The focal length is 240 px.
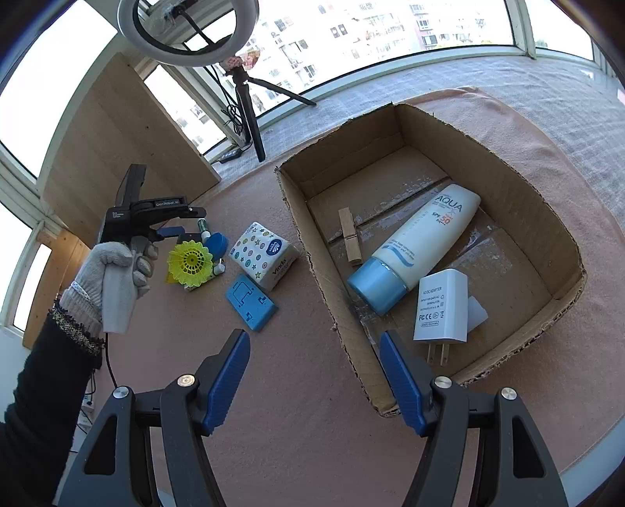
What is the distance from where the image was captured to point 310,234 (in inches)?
8.74

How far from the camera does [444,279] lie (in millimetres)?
144

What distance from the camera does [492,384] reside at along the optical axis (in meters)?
0.128

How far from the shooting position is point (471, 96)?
253 millimetres

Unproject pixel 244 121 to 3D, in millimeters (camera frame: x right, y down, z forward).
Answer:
(-150, -325, 434)

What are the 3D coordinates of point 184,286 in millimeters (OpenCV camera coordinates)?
(-197, 23, 331)

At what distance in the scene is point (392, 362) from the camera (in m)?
0.094

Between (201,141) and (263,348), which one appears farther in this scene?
(201,141)

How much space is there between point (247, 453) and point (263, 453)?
0.071 feet

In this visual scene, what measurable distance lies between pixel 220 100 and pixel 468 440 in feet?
2.180

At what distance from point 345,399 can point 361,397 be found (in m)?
0.014

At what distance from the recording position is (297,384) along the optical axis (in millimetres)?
200

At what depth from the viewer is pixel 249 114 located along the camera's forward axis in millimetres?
367

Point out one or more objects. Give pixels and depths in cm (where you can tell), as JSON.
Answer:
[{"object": "white adapter", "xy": [441, 308], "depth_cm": 13.7}, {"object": "tissue pack", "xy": [265, 256], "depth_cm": 24.9}, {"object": "cardboard box", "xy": [507, 163]}, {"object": "sunscreen tube", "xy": [422, 241], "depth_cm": 17.1}, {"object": "wooden clothespin", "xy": [350, 241], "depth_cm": 22.1}]

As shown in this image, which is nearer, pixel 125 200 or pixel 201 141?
pixel 125 200

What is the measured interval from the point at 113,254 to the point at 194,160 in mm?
290

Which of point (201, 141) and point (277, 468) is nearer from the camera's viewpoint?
point (277, 468)

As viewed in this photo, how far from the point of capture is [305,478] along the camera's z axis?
153mm
